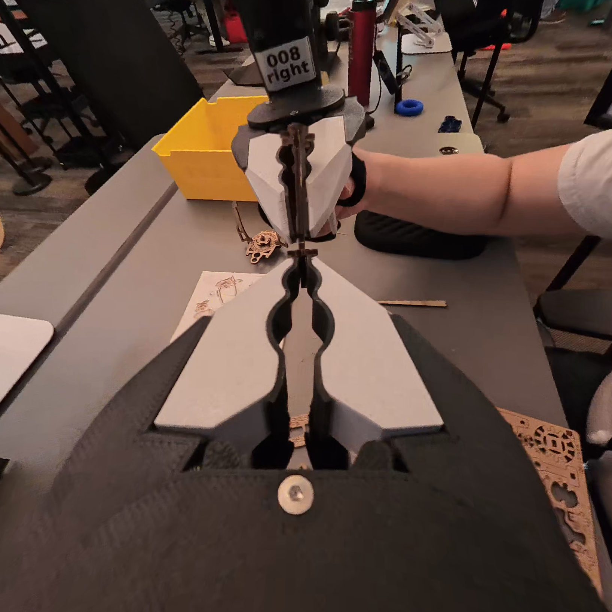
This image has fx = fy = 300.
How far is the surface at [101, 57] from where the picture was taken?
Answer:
about 74.7 centimeters
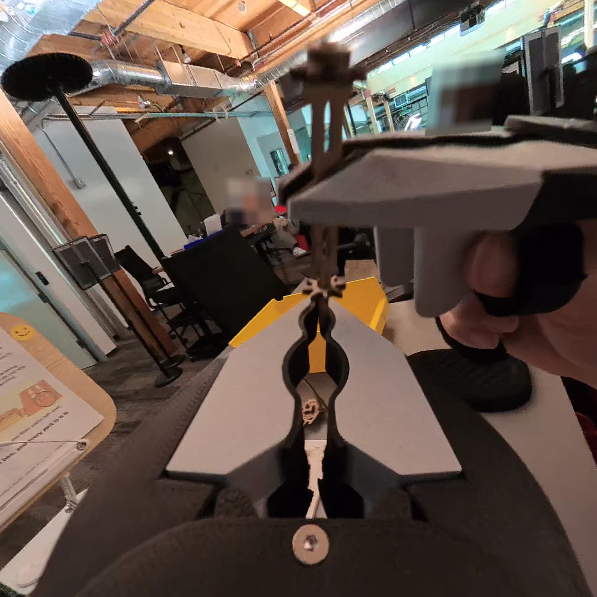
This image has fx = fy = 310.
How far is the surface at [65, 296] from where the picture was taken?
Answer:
about 382.8 centimeters
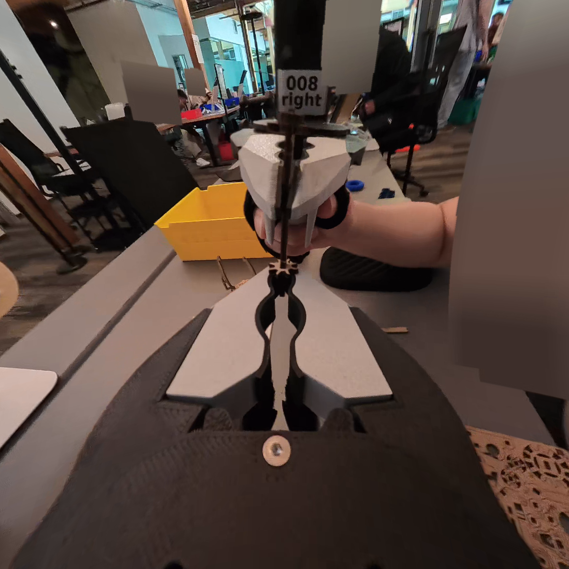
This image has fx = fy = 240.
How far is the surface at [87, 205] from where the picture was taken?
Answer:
about 208.8 centimeters
